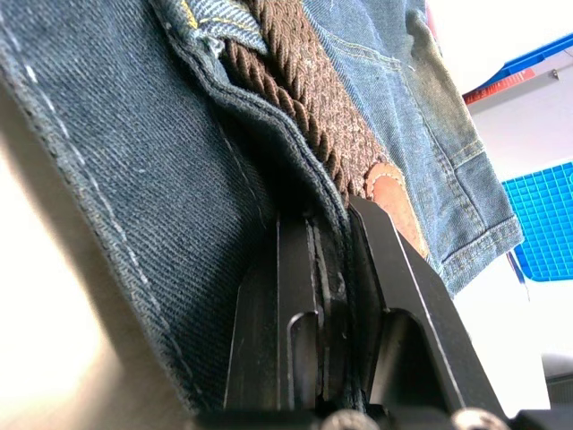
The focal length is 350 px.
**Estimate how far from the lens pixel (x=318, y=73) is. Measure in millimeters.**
104 millimeters from the camera.

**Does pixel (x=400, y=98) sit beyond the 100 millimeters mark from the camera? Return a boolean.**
true

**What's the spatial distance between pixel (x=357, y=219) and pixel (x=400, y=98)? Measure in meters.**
The distance is about 0.208 meters.

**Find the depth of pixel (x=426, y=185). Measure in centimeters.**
Roughly 24.5 centimeters.

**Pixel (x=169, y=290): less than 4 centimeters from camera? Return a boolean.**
false

